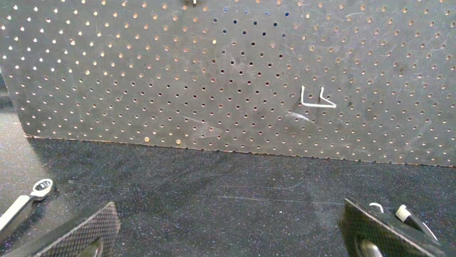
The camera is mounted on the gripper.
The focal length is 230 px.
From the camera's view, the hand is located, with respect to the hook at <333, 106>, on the left.
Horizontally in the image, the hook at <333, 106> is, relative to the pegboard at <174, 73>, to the right.
